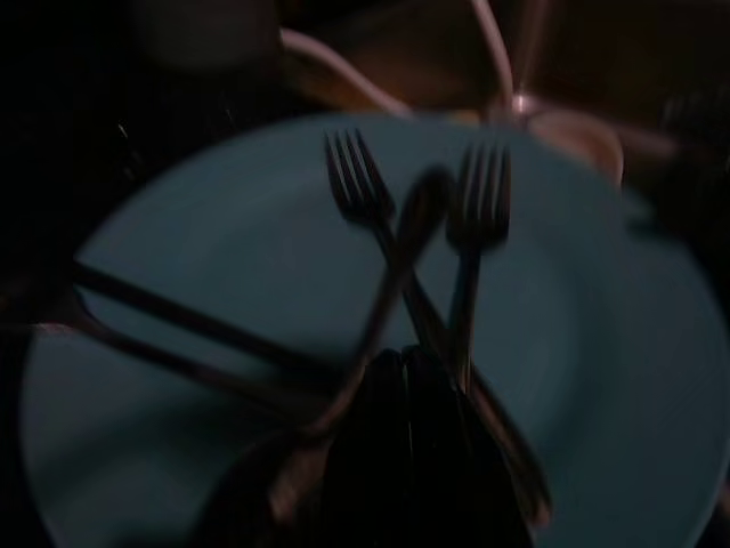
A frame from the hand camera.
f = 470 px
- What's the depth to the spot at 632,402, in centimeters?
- approximately 13.2 centimeters
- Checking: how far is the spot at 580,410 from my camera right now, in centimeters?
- approximately 13.7 centimeters
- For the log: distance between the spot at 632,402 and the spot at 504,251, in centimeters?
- approximately 6.1 centimeters
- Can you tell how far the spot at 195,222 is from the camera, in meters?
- approximately 0.195 meters
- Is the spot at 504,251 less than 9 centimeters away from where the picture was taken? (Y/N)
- N
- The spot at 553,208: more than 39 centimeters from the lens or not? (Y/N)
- N
